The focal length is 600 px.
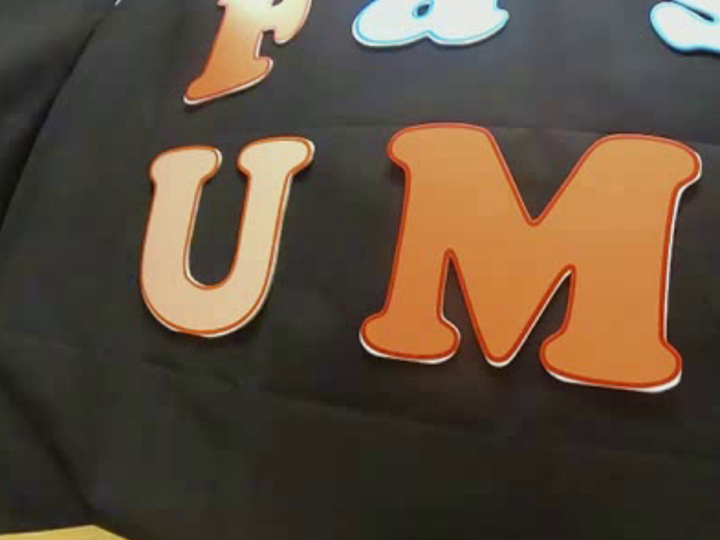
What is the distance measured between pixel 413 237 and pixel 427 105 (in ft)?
0.670

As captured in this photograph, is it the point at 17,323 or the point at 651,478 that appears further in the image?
the point at 17,323

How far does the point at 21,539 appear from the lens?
0.647 meters

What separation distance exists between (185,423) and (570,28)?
2.524 ft

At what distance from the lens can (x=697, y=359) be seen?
1.606 ft

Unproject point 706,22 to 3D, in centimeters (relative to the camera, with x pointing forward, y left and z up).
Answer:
(61.2, -43.0, 39.3)

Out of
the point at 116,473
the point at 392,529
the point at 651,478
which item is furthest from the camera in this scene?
the point at 116,473

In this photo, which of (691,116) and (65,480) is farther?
(65,480)

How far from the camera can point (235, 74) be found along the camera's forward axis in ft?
2.808

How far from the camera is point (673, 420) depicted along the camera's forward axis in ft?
1.592

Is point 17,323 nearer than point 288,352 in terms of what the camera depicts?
No

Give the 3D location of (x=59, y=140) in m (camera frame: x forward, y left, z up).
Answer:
(0.943, 0.556, 0.276)

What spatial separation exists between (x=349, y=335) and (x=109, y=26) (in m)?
0.941

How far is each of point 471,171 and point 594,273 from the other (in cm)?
19.2

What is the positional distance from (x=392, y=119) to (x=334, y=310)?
27.8cm

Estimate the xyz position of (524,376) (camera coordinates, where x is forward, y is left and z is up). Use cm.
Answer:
(55.6, -16.3, -12.0)

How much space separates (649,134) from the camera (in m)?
0.581

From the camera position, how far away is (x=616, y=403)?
51.2 centimetres

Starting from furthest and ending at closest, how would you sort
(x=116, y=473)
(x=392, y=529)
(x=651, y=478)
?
(x=116, y=473), (x=392, y=529), (x=651, y=478)

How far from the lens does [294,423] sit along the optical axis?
2.140 feet

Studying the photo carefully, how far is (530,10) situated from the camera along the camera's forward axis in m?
0.719

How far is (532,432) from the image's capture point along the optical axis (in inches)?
21.30

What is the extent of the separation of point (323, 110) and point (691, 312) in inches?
21.24
